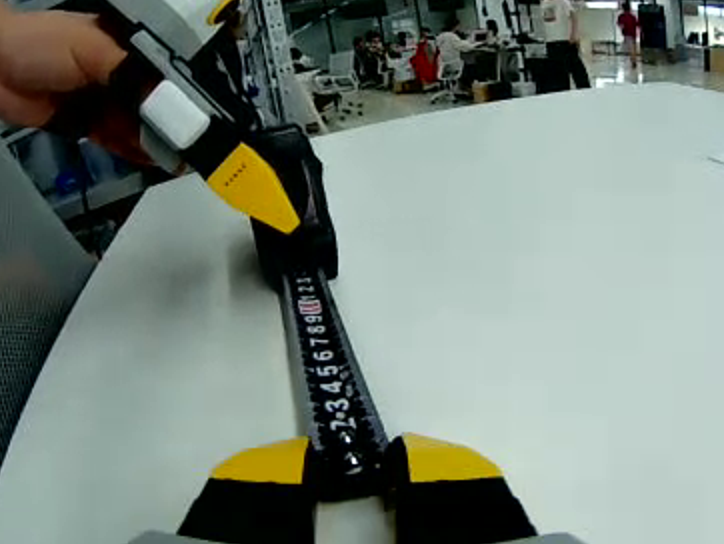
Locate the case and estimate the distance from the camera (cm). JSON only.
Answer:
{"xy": [319, 245], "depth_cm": 22.3}

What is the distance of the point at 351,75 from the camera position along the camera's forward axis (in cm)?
484.3

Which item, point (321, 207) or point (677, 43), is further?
point (677, 43)

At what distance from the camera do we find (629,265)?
0.639ft

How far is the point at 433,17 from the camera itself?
5.30m

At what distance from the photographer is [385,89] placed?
556.3 centimetres

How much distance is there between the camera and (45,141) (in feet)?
3.31

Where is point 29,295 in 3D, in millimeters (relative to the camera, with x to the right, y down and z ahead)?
(-241, 22, 238)

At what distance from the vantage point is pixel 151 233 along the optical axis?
1.224ft

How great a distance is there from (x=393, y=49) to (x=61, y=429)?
5951 mm

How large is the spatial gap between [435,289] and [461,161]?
22.7 cm

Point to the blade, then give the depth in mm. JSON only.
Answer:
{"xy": [335, 379], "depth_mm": 144}

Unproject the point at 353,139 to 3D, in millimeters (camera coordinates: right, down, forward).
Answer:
(-12, -183, 564)

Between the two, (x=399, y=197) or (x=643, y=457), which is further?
(x=399, y=197)

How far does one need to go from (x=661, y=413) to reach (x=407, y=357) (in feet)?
0.34

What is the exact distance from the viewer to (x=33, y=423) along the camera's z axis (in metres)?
0.16

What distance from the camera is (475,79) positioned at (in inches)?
179.52

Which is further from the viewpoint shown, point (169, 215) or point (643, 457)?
point (169, 215)

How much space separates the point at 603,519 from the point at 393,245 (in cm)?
20.1
